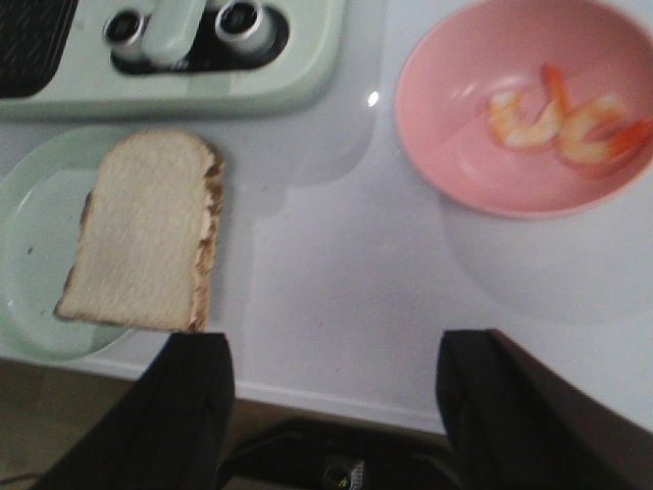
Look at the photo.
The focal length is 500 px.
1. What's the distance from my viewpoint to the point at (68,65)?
36.9 centimeters
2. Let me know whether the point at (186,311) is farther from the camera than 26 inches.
no
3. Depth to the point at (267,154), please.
36.7 centimeters
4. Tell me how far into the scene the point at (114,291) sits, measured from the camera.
33.1 centimeters
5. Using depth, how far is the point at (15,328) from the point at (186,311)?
17.0 centimeters
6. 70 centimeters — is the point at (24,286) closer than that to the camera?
yes
